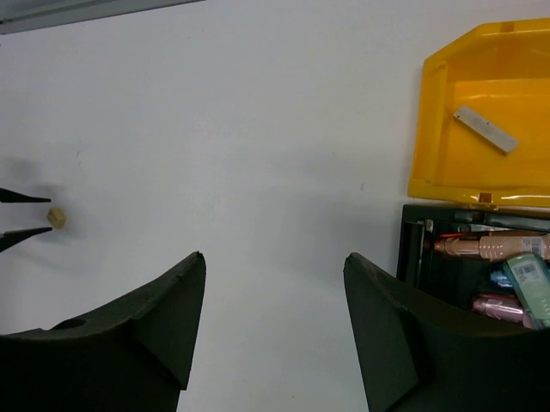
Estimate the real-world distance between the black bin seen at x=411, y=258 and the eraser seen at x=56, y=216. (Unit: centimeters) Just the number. 56.5
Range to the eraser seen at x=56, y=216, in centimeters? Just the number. 56.4
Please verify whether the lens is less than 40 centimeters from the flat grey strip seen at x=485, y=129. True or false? True
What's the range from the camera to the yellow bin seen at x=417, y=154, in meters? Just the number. 0.284
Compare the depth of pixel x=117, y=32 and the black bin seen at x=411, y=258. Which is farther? pixel x=117, y=32
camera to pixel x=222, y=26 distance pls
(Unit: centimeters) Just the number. 42.0
